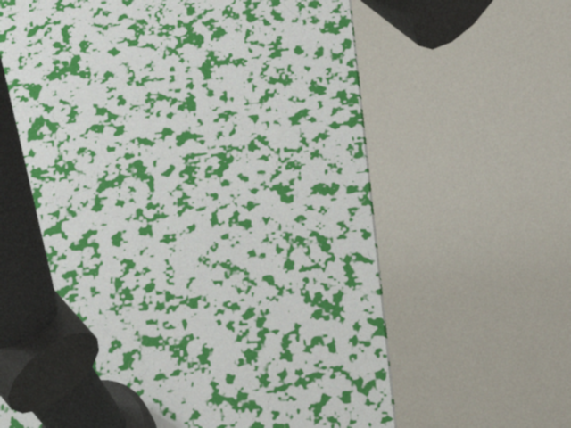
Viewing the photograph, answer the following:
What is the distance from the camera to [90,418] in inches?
28.01

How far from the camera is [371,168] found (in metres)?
1.94

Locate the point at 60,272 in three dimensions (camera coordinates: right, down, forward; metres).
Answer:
(-0.176, 0.046, 0.884)

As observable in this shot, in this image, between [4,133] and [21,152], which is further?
[21,152]

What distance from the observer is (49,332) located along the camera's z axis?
0.61m

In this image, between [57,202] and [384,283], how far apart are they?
97.8 centimetres

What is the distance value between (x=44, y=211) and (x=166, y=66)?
168 mm

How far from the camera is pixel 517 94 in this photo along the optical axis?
6.499 ft

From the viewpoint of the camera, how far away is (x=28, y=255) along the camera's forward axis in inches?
21.77

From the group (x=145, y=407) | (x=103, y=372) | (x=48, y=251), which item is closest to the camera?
(x=145, y=407)

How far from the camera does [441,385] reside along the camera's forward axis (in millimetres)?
1728

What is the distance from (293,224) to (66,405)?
0.27 m

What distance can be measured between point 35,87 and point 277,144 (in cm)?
22.4

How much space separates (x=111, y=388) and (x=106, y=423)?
60 millimetres

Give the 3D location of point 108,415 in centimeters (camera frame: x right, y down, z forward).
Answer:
(-11.5, 13.1, 73.4)

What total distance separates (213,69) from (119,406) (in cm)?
32.1

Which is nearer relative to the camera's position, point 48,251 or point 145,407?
point 145,407

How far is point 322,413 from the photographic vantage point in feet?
2.64

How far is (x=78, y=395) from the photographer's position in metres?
0.68

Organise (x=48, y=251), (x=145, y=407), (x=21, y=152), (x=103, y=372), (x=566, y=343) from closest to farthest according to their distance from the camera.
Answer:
(x=21, y=152), (x=145, y=407), (x=103, y=372), (x=48, y=251), (x=566, y=343)

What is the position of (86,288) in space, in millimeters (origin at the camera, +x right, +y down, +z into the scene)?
(-154, 58, 875)

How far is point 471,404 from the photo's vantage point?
5.603 ft
